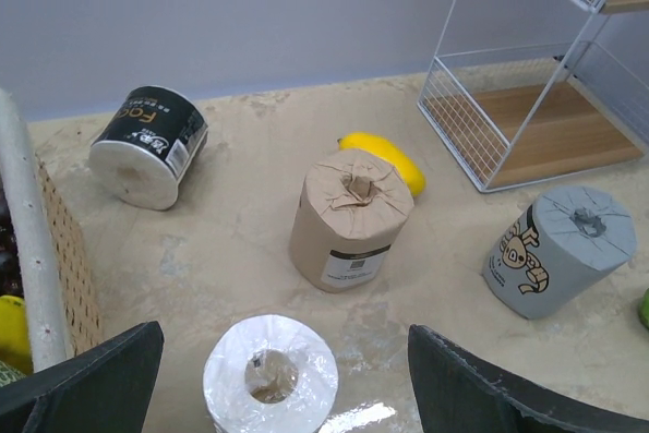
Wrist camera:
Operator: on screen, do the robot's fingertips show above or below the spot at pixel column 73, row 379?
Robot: above
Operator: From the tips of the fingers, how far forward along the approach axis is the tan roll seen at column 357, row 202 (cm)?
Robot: roughly 22.5 cm
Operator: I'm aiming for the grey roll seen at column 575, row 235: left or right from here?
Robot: right
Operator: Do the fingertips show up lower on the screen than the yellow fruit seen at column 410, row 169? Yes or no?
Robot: yes
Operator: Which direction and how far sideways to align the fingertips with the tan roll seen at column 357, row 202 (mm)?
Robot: 56 mm right
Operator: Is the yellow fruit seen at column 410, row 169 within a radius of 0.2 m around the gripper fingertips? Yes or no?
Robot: no
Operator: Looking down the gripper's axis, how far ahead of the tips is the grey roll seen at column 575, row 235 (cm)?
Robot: roughly 20.9 cm
